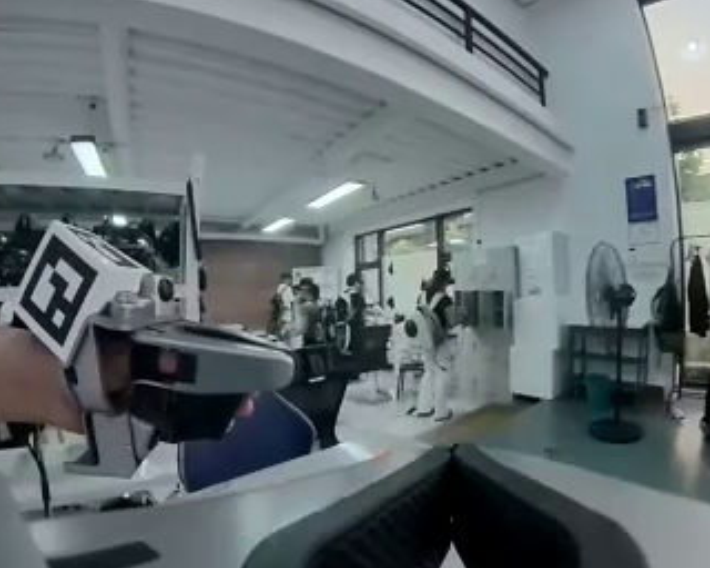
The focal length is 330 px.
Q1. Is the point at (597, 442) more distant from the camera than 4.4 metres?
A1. No

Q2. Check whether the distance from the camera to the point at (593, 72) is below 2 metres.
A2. No

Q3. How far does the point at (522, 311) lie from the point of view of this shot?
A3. 3.03 metres

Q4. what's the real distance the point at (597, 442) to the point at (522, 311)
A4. 1.50 metres

